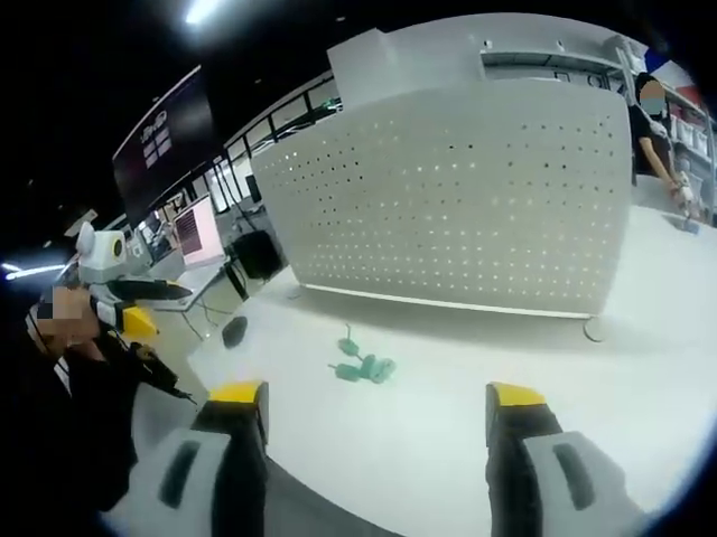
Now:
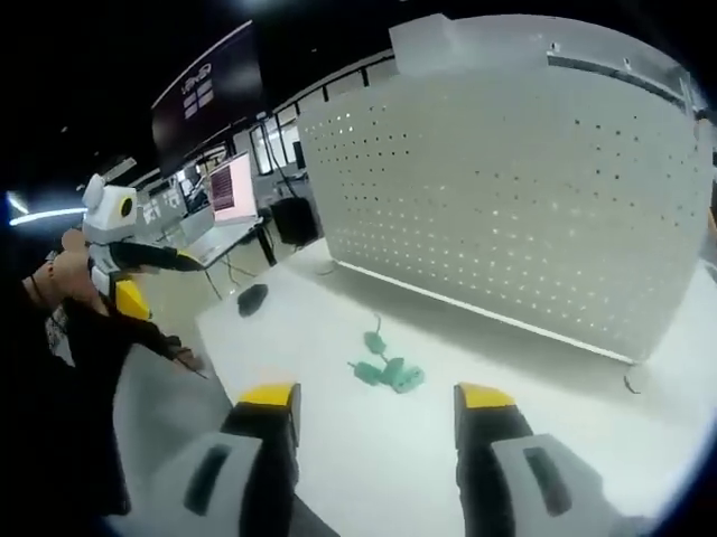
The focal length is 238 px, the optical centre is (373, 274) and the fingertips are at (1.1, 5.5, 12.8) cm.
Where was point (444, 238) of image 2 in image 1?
[403, 247]
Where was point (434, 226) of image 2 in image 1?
[392, 238]
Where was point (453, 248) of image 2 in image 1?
[413, 254]
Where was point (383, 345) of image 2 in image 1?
[356, 347]
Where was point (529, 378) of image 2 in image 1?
[493, 351]
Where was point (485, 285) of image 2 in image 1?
[447, 281]
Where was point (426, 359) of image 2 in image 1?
[395, 352]
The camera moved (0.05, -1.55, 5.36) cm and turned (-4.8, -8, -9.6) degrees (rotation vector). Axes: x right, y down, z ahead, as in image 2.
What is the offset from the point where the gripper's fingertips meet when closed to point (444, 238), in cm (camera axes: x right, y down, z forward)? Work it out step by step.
Same point in image 1: (403, 247)
Lens distortion: small
With the camera's turn undone = (403, 247) rotated by (4.8, 8, 9.6) degrees = (444, 234)
Shift in y = 234 - 238 = -4 px, too small to triangulate
Depth by eye ≈ 34.9 cm
Right of the camera ≈ 10.8 cm
Down from the camera ≈ -5.5 cm
From the fingertips = (right, down, depth) - fingertips = (10.8, -5.5, 34.9) - (1.1, 5.5, 12.8) = (9.7, -11.0, 22.1) cm
Between the fingers? no
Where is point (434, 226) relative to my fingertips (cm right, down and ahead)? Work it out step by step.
Same point in image 1: (392, 238)
Lens distortion: small
With the camera's turn undone = (392, 238) rotated by (4.8, 8, 9.6) degrees = (434, 223)
Shift in y = 223 - 226 = -3 px, too small to triangulate
Depth by eye ≈ 34.9 cm
Right of the camera ≈ 9.3 cm
Down from the camera ≈ -7.4 cm
From the fingertips = (right, down, depth) - fingertips = (9.3, -7.4, 34.9) - (1.1, 5.5, 12.8) = (8.2, -12.9, 22.1) cm
Between the fingers? no
